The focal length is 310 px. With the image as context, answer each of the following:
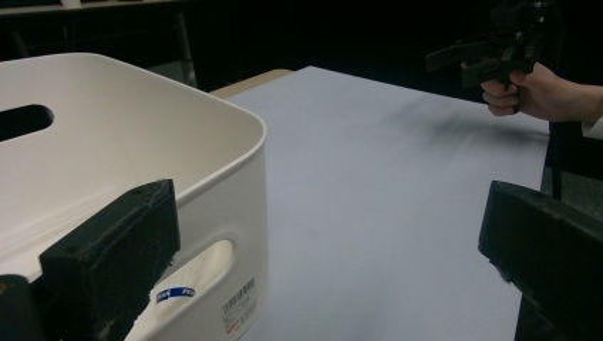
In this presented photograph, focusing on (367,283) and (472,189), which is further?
(472,189)

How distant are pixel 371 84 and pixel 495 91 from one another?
0.269m

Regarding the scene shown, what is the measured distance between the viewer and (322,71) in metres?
0.721

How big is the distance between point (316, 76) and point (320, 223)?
0.467 meters

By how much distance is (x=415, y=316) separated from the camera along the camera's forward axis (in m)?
0.235

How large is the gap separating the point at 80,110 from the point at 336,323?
0.991 ft

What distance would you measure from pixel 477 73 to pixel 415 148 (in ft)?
0.396

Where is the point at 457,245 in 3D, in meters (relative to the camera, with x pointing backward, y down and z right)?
(-0.292, 0.071, 0.148)

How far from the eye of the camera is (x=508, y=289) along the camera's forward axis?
0.832 feet

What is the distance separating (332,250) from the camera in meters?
0.287

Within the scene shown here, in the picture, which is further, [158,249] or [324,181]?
[324,181]

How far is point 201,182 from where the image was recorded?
0.120 metres

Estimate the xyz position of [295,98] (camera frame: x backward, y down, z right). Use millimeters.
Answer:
(-595, -139, -13)

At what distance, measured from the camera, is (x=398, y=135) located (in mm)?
471

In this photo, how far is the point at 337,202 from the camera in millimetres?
343

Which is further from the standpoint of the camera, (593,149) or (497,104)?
(593,149)

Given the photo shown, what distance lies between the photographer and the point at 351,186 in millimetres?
368

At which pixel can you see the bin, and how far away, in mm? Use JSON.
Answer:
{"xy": [128, 155], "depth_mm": 323}
